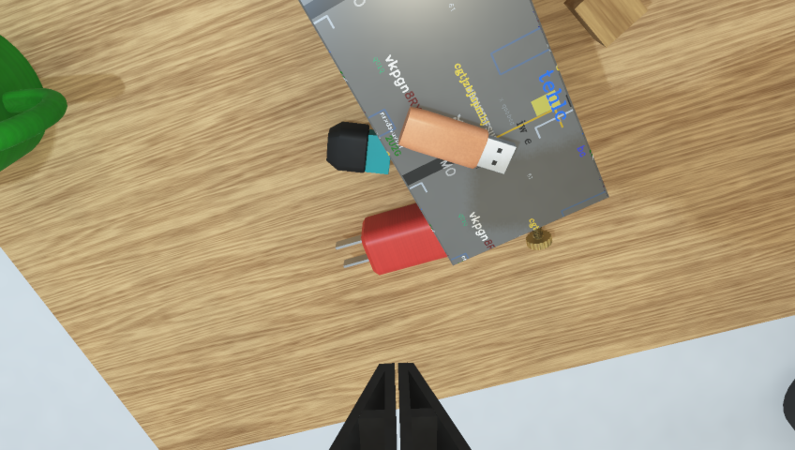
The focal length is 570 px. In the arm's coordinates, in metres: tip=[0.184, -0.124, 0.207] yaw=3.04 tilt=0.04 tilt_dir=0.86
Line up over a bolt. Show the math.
Bolt: at (538, 239)
Where the gripper would land: (396, 158)
Offset right in the picture ~ 0.077 m
Offset up in the picture ~ -0.078 m
Picture right, in the arm's axes = (cos(yaw), sin(yaw)) = (cos(3.04), sin(3.04)) = (-0.995, 0.101)
Picture up, in the arm's axes = (-sin(yaw), cos(yaw)) = (-0.101, -0.995)
Move = offset right * picture right + offset up * picture up = 0.077 * (-0.995, 0.101) + (-0.078) * (-0.101, -0.995) = (-0.069, 0.085) m
Target = tip + move = (0.184, -0.124) + (-0.069, 0.085) = (0.115, -0.039) m
Length of the move = sqrt((-0.069)**2 + 0.085**2) = 0.109 m
Already lined up (within 0.02 m)? 0.109 >= 0.02, so no
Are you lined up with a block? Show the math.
Block: at (606, 17)
Where the gripper would land: (396, 158)
Offset right in the picture ~ 0.094 m
Offset up in the picture ~ 0.042 m
Picture right, in the arm's axes = (cos(yaw), sin(yaw)) = (cos(3.04), sin(3.04)) = (-0.995, 0.101)
Picture up, in the arm's axes = (-sin(yaw), cos(yaw)) = (-0.101, -0.995)
Move = offset right * picture right + offset up * picture up = 0.094 * (-0.995, 0.101) + 0.042 * (-0.101, -0.995) = (-0.098, -0.032) m
Target = tip + move = (0.184, -0.124) + (-0.098, -0.032) = (0.086, -0.156) m
Length of the move = sqrt((-0.098)**2 + (-0.032)**2) = 0.103 m
Lined up (within 0.02 m)? 0.103 >= 0.02, so no
